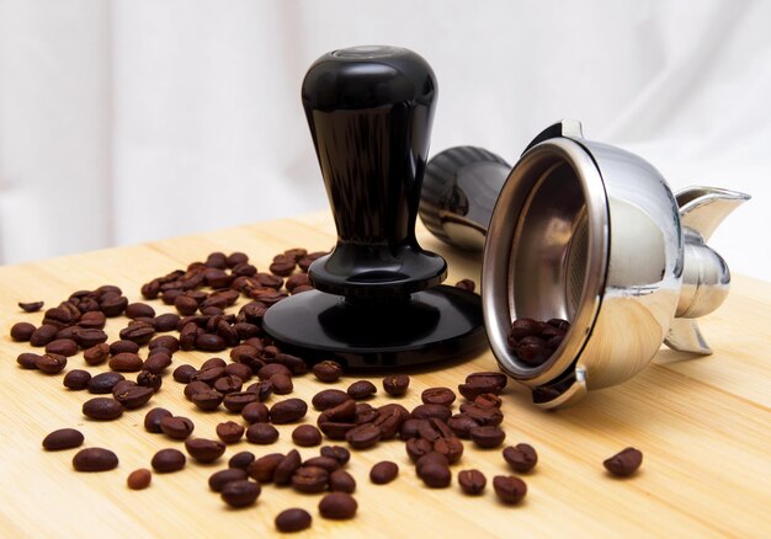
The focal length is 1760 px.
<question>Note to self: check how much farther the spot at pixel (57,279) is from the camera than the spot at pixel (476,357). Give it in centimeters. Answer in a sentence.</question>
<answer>I'd say 8.1 cm.</answer>
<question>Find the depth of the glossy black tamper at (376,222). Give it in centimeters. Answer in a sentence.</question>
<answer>It's about 49.0 cm away.</answer>
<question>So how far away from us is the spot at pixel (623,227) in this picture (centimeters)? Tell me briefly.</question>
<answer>Estimated at 42.8 cm.</answer>
